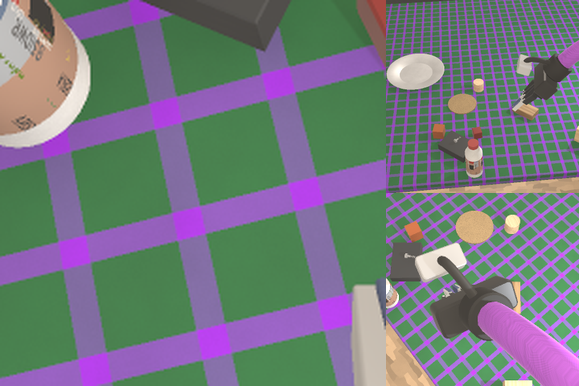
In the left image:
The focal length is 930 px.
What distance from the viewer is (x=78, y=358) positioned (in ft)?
1.02

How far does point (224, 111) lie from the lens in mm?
322

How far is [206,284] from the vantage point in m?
0.31

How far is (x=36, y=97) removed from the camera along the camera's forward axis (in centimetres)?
30.3
